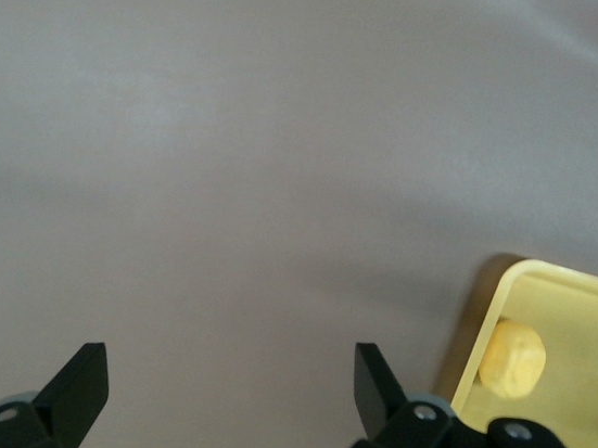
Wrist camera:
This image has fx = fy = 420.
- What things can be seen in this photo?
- Gripper fingers, a yellow tray, a rounded yellowish lump, a grey surface
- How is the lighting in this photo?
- The lighting is soft and somewhat dim, with faint shadows and pale sheens on the surface.
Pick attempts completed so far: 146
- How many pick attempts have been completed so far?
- 146 pick attempts
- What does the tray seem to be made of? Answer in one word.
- Plastic
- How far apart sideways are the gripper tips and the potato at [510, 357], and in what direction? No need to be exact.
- Right by 12in
